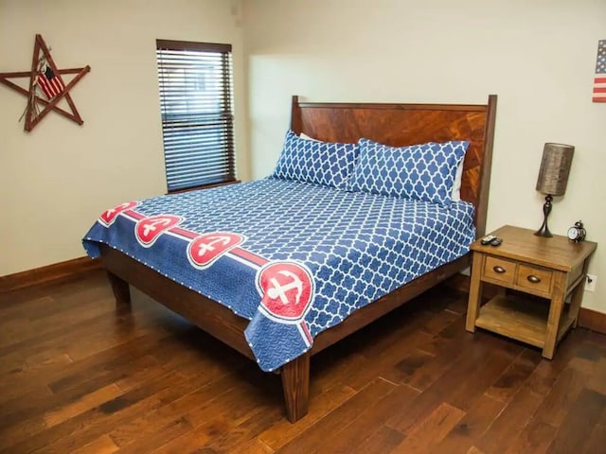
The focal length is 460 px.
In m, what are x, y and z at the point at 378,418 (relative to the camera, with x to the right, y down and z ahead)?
(0.33, 0.85, 2.05)

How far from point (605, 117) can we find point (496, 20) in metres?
0.87

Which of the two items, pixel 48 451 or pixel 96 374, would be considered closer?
pixel 48 451

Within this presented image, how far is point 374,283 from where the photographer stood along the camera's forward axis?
2.28m

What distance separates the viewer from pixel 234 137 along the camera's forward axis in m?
4.66

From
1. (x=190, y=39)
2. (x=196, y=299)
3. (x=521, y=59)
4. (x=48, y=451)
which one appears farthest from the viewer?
(x=190, y=39)

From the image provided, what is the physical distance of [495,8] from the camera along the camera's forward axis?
2826mm

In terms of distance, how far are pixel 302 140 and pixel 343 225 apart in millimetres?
1485

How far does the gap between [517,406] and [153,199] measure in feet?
8.05

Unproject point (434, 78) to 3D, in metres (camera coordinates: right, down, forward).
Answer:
(0.91, -1.03, 3.19)

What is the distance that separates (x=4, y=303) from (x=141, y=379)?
1537 mm

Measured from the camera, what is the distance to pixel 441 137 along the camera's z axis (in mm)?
3191

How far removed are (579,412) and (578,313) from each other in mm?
887

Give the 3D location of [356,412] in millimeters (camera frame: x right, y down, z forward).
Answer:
(242, 840, 2084)

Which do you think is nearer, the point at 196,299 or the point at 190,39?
the point at 196,299

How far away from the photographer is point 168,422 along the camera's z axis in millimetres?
2027

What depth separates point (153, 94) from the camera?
12.9 feet

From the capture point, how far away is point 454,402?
215 centimetres

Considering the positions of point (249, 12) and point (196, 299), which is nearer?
point (196, 299)

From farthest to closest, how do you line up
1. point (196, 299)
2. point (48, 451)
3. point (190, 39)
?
1. point (190, 39)
2. point (196, 299)
3. point (48, 451)

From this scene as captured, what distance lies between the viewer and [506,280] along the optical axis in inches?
101

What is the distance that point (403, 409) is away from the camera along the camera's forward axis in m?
2.11

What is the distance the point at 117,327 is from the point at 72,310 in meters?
0.46
